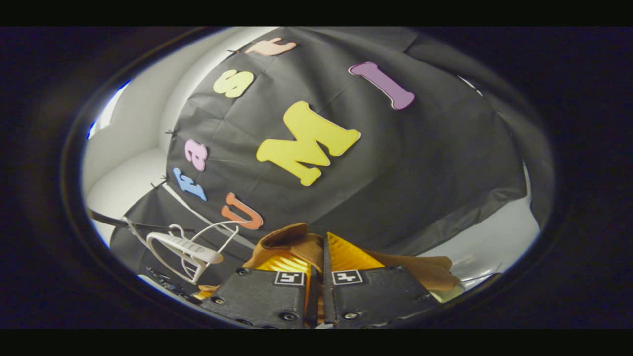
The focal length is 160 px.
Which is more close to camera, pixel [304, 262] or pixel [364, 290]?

Pixel [364, 290]

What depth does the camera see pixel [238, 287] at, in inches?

2.5 inches

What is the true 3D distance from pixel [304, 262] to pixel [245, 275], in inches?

1.6 inches

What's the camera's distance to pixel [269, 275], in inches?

3.0 inches

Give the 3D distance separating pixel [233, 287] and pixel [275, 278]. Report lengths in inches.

0.9 inches

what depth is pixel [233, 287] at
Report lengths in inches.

2.4 inches

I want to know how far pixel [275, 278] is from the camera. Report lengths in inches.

2.9 inches

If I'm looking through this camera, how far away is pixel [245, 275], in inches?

2.9 inches

